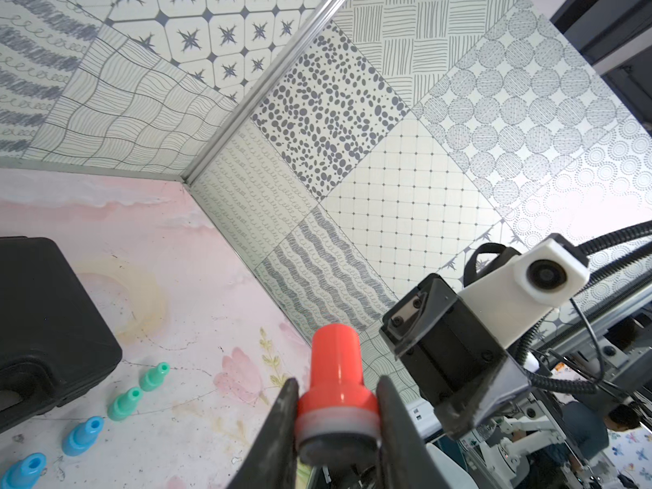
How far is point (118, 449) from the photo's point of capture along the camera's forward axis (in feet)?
1.133

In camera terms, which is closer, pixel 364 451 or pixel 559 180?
pixel 364 451

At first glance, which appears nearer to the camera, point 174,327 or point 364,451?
point 364,451

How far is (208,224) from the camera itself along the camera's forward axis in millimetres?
789

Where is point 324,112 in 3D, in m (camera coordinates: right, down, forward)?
(-0.002, -0.351, 0.769)

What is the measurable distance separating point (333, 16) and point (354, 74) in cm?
15.7

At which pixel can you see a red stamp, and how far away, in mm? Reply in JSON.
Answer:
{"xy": [334, 364], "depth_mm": 92}

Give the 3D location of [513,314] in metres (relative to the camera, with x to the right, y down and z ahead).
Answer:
(0.141, 0.049, 0.200)

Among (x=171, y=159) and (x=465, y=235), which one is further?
(x=171, y=159)

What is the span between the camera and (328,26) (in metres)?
0.741

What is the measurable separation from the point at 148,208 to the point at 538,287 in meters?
0.732

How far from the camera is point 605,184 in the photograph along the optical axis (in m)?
0.617

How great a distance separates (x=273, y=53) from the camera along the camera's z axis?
0.738 metres

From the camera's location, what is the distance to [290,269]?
2.834 feet

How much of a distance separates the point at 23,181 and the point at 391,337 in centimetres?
62.3

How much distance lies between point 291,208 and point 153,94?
1.329 ft

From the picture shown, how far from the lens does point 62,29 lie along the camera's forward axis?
0.405 meters

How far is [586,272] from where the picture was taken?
0.160 metres
